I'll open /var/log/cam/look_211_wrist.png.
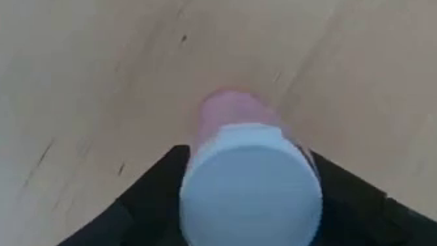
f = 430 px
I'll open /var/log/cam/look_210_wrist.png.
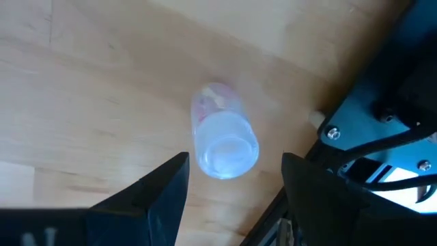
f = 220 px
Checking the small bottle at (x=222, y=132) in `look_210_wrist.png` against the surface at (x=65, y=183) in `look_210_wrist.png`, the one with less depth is the small bottle at (x=222, y=132) in `look_210_wrist.png`.
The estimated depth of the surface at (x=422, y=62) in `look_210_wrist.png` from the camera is 5.1 inches.
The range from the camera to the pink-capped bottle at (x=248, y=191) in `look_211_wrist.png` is 3.0 inches.
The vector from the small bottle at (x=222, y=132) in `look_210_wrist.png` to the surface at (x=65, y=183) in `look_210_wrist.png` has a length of 6.3 inches.
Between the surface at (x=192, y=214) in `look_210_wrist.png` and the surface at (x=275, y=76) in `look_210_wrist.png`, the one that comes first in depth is the surface at (x=275, y=76) in `look_210_wrist.png`.
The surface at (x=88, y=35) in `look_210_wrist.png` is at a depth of 5.1 inches.
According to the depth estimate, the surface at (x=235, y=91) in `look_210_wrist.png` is 6.3 inches from the camera.
